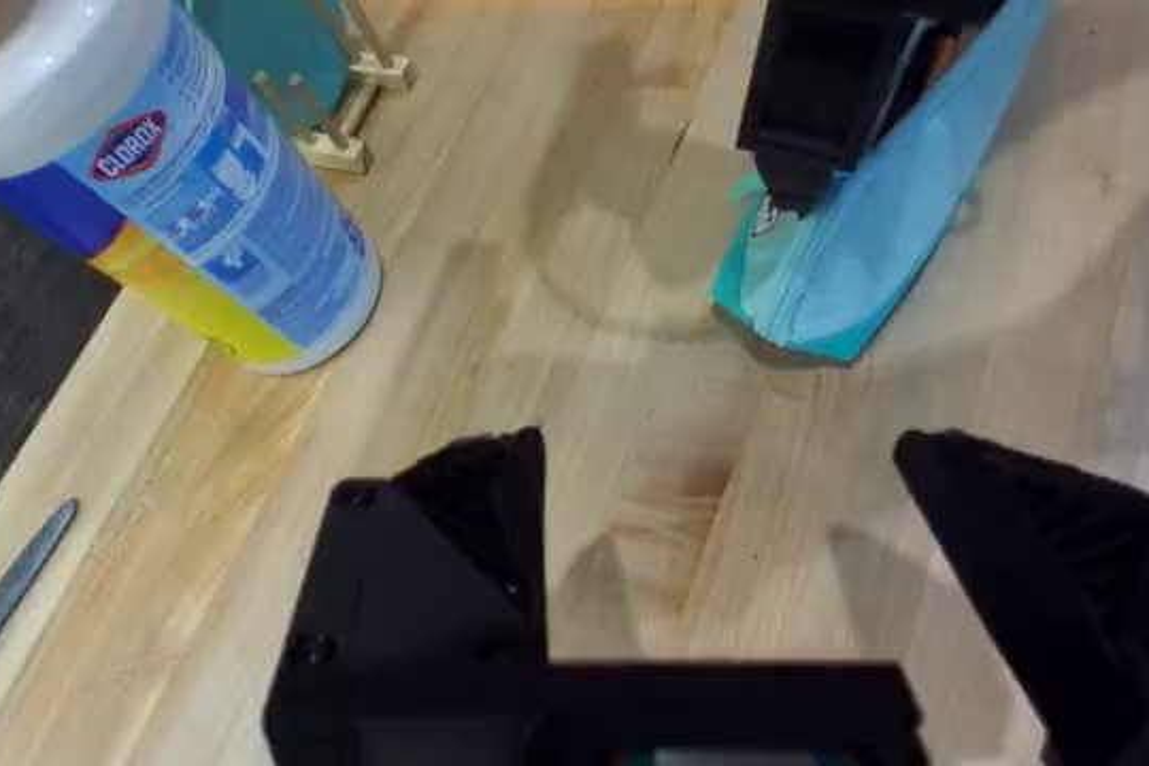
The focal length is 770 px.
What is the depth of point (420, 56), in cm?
52.1
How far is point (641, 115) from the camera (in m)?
0.458
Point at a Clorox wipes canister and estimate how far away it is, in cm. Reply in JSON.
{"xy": [101, 126], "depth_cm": 27.7}
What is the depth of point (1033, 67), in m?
0.408
